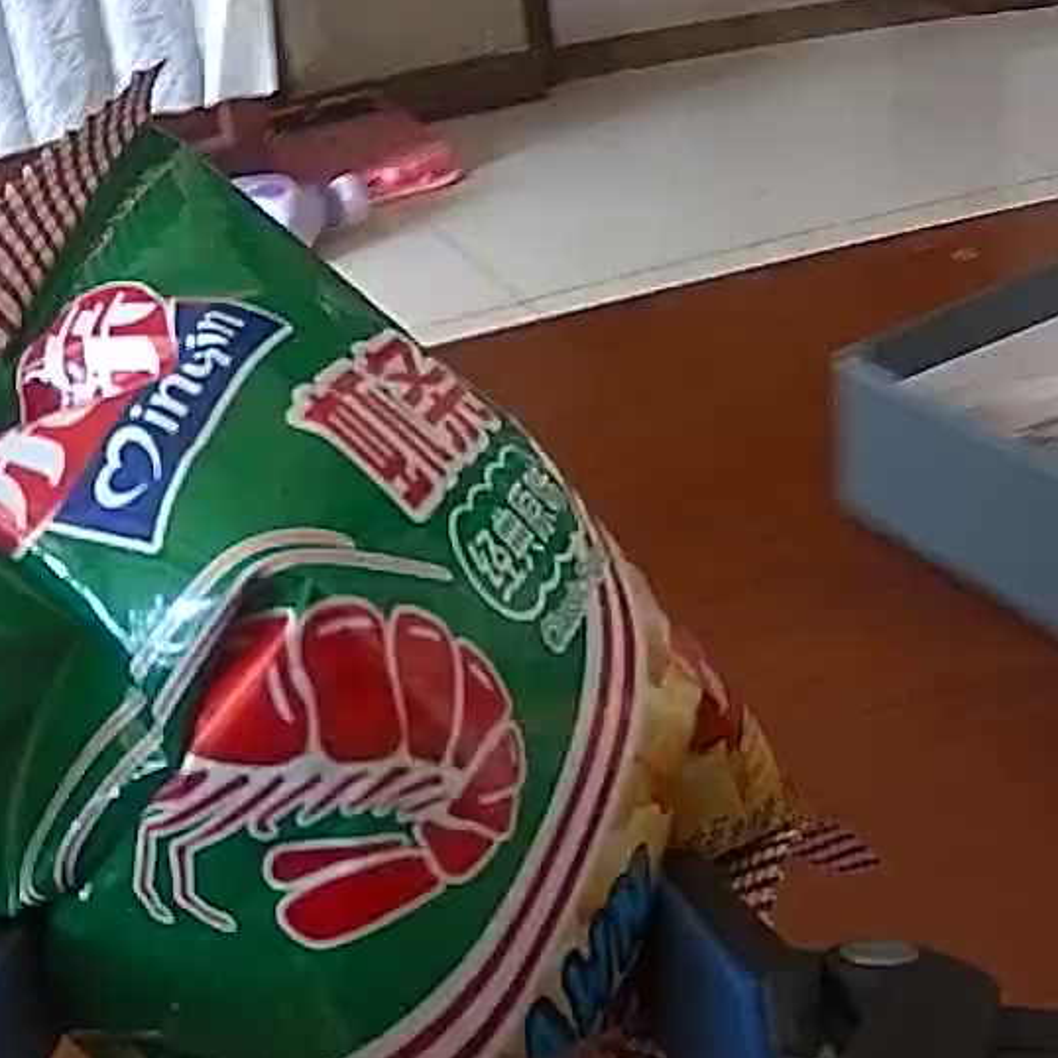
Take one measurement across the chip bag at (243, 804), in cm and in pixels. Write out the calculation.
True size ≈ 6.2 cm
Opposite edges: (72, 1019), (533, 444)
Size in pixels = √((533 - 72)² + (1019 - 444)²) = 737 px
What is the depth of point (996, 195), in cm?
172.5
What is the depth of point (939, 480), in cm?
30.8
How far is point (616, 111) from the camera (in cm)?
221.9
